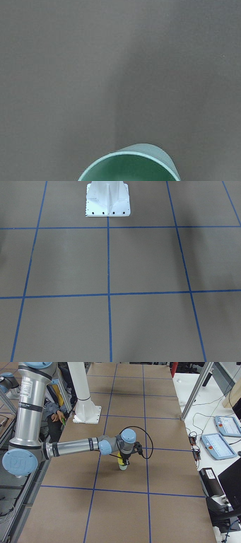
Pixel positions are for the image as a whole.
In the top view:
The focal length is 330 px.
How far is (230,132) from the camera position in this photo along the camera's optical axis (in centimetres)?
27.8

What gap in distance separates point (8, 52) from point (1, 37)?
1.6 cm

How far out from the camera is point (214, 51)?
27.9 cm

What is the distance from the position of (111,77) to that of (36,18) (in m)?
0.088

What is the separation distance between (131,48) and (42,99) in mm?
95

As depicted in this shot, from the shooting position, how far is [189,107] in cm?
28.4

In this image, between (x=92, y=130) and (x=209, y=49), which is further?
(x=92, y=130)

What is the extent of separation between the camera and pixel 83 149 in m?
0.303

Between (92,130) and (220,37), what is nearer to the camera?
(220,37)

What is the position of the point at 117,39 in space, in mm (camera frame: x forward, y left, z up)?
(295, 2, 45)

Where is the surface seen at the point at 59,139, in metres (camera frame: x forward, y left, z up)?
(0.307, 0.057, -0.046)

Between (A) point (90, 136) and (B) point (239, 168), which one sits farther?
(A) point (90, 136)

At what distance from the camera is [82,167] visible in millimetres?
303

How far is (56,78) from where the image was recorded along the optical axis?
306 mm

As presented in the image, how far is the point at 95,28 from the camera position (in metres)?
0.298

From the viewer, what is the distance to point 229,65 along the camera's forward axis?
10.92 inches

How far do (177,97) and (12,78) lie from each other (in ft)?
0.509
